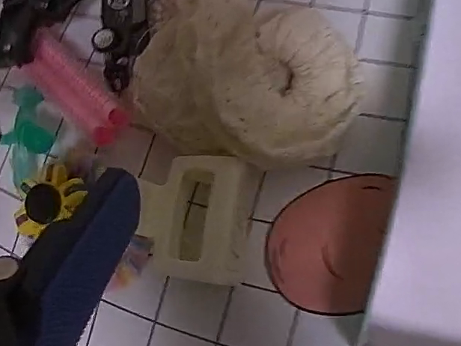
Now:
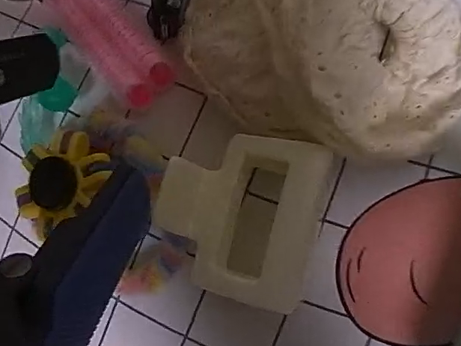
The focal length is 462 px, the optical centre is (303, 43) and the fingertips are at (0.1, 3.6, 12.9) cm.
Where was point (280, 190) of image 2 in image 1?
[208, 196]
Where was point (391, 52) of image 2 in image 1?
[292, 83]
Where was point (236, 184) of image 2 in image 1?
[179, 194]
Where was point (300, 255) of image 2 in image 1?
[228, 244]
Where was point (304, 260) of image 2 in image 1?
[234, 249]
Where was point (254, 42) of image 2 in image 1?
[182, 86]
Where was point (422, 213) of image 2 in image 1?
[329, 206]
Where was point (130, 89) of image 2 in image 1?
[95, 131]
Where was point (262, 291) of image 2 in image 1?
[204, 271]
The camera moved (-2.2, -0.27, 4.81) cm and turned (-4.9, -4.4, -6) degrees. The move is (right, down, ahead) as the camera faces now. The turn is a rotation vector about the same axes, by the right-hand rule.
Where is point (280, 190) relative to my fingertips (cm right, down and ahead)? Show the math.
Match in image 1: (208, 196)
Lens distortion: too large to triangulate
Estimated depth ≈ 15.7 cm
Right of the camera ≈ -0.8 cm
Down from the camera ≈ 5.2 cm
From the fingertips = (right, down, depth) - fingertips = (-0.8, 5.2, 15.7) - (0.1, 3.6, 12.9) = (-0.9, 1.6, 2.8) cm
Between the fingers? no
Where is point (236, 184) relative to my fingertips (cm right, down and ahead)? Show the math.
Match in image 1: (179, 194)
Lens distortion: too large to triangulate
Estimated depth ≈ 13.7 cm
Right of the camera ≈ -2.1 cm
Down from the camera ≈ 4.4 cm
From the fingertips = (right, down, depth) - fingertips = (-2.1, 4.4, 13.7) - (0.1, 3.6, 12.9) = (-2.2, 0.8, 0.8) cm
Between the fingers? maybe
